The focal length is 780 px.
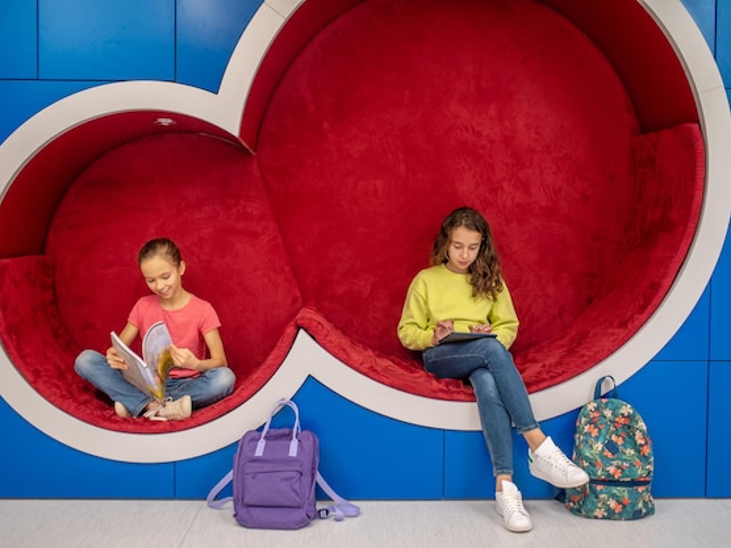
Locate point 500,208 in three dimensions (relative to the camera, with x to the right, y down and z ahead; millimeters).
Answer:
(574, -280, 3340)

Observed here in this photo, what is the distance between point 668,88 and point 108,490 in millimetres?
2513

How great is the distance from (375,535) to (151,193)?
1695mm

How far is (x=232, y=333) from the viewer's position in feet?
10.9

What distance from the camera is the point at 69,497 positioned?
2782mm

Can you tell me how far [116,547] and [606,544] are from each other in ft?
4.90

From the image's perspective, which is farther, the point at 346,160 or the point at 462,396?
the point at 346,160

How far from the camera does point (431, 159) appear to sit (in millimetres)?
3322

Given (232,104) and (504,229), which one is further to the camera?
(504,229)

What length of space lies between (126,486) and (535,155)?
2.08 meters

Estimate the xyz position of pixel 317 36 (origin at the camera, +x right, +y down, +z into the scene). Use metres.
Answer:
(-0.20, -0.99, 3.26)

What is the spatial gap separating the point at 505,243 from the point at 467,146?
1.46ft

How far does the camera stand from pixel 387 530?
8.26 ft

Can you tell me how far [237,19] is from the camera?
2837mm

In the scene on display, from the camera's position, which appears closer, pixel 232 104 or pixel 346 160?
pixel 232 104

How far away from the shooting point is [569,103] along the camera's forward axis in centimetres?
329

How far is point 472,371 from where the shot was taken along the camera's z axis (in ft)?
9.26

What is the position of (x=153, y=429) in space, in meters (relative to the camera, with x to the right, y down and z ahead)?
(-0.74, 0.54, 2.74)

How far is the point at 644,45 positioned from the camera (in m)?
2.93

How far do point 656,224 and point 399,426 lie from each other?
50.1 inches

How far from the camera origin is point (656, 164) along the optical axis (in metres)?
3.07
